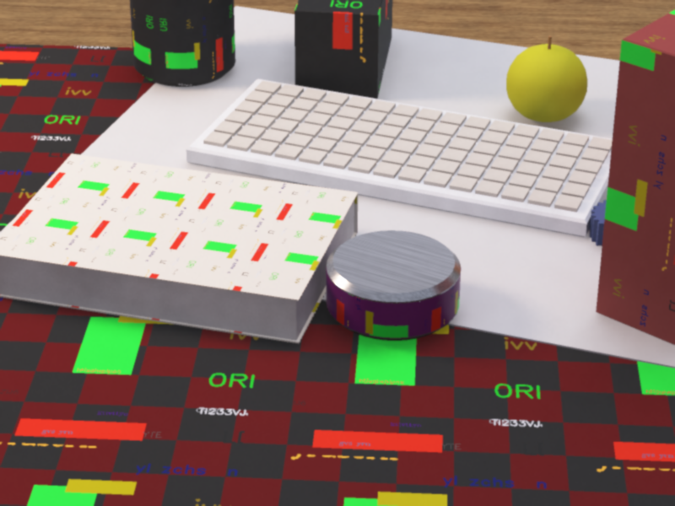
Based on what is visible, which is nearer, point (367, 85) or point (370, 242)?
point (370, 242)

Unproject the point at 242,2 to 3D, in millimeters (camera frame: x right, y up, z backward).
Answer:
(-175, 463, -3188)

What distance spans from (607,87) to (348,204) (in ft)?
1.09

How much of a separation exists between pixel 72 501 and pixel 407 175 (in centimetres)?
39.4

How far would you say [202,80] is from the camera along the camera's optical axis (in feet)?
4.54

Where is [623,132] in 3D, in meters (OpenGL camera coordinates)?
(0.171, 0.072, -1.031)

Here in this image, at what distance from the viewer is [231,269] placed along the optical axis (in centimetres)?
108.5

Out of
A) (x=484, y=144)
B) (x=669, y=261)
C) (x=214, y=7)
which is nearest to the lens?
(x=669, y=261)

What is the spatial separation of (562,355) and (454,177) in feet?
0.69

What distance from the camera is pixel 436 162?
124.9cm

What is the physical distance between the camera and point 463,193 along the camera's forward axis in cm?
120.9

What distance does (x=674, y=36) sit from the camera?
1.01 m

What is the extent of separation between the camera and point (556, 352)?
1.07m

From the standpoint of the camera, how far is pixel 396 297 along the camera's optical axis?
3.462 ft

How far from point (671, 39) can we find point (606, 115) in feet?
1.13

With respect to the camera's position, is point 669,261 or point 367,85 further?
point 367,85

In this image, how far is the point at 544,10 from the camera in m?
3.16
